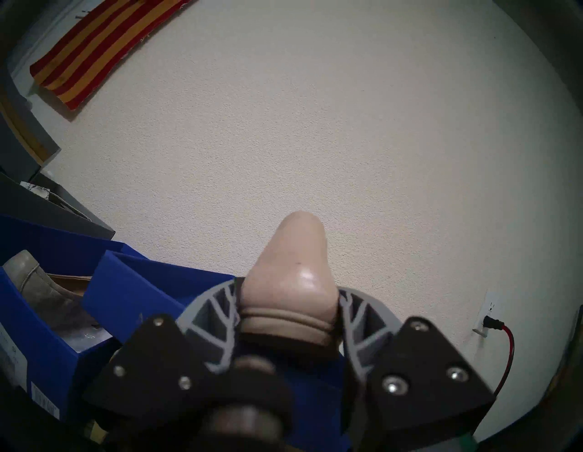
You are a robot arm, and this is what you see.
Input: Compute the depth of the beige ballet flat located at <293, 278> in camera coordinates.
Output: approx. 0.100 m
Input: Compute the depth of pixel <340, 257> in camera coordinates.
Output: approx. 0.451 m
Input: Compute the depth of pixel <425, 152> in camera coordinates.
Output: approx. 0.514 m
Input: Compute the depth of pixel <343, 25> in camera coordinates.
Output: approx. 0.543 m
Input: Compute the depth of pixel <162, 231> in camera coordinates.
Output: approx. 0.416 m
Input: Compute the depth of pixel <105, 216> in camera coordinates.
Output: approx. 0.404 m
